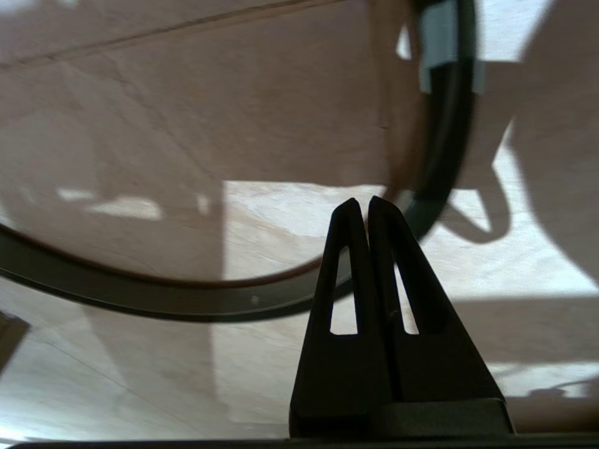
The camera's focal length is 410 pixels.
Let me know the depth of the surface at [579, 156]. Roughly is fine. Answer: 15 cm.
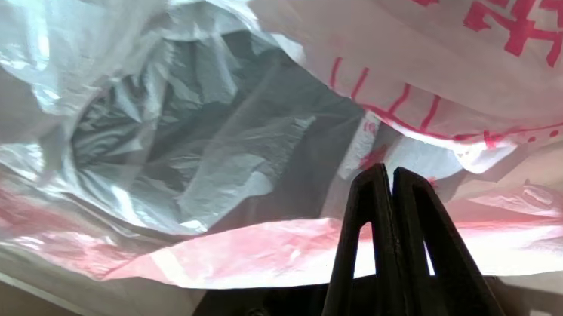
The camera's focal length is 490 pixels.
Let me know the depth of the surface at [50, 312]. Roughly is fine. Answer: 113 cm.
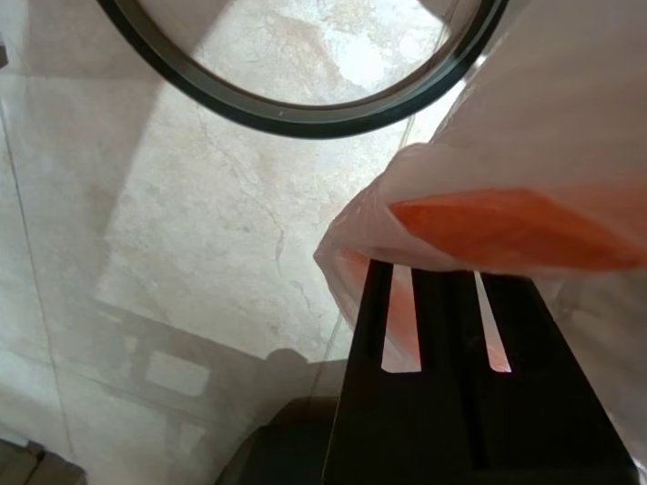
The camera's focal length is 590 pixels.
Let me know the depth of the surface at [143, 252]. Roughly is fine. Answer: 55 cm.
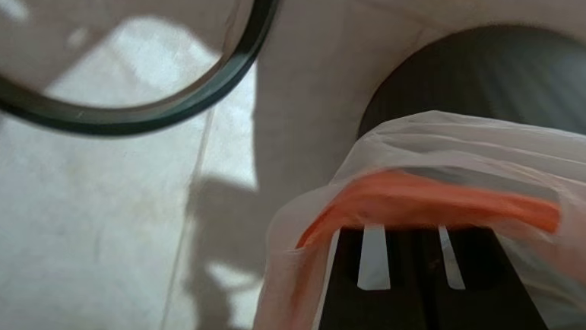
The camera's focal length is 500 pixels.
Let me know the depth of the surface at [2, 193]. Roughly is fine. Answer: 42 cm.
